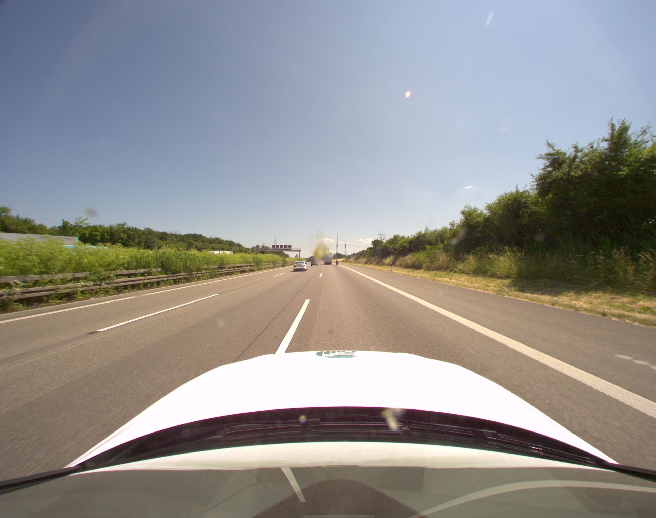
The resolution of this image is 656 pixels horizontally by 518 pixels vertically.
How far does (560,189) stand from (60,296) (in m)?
21.9

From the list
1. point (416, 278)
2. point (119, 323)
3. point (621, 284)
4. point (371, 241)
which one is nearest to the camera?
point (119, 323)

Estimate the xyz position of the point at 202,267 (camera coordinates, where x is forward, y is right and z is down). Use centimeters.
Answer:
(1933, -1026, 79)

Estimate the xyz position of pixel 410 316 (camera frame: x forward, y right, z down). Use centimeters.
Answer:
(643, 203, 152)

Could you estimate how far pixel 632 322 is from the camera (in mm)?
5568

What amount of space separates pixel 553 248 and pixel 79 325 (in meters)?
19.2

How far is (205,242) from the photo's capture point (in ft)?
239

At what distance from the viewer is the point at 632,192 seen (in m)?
10.4

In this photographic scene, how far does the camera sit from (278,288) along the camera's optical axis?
13.3m

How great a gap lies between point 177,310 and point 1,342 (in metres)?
3.43

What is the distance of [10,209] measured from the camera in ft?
91.6

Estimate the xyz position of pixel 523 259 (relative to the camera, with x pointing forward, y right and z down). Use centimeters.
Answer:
(1471, 1144, 10)

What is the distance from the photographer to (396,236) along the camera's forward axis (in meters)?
46.6

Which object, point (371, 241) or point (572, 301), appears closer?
point (572, 301)

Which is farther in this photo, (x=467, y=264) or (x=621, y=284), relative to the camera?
(x=467, y=264)

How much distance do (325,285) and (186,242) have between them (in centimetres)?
6403

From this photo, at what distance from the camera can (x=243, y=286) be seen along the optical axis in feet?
49.5

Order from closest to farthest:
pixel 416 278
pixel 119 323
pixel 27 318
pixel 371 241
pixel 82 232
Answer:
pixel 119 323 < pixel 27 318 < pixel 416 278 < pixel 82 232 < pixel 371 241

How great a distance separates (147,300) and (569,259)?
19.0m

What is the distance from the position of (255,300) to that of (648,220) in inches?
648

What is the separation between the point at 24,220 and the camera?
29646 millimetres

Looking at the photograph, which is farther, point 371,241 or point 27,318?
point 371,241

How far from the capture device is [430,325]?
18.1 feet
